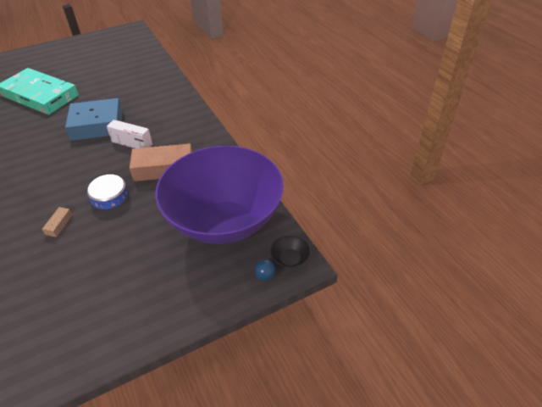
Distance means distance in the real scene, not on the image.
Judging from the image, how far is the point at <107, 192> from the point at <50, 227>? about 13.7 centimeters
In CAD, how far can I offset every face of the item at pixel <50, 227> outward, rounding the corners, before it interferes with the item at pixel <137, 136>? about 25.1 centimeters
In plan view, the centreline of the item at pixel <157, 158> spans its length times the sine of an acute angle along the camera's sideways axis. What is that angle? about 84 deg
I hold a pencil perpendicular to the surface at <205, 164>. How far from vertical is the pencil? about 63 deg
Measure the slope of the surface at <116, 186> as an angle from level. about 1 deg
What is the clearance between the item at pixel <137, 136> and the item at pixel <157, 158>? about 3.8 centimeters
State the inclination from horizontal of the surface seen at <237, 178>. about 53 deg
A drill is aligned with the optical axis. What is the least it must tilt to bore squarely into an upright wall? about 46 deg
